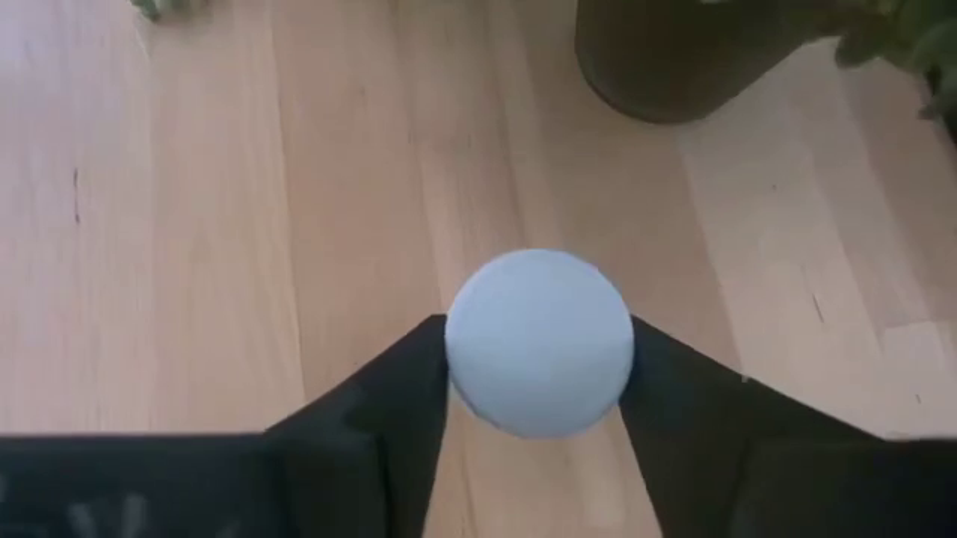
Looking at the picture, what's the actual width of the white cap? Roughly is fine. About 35 mm
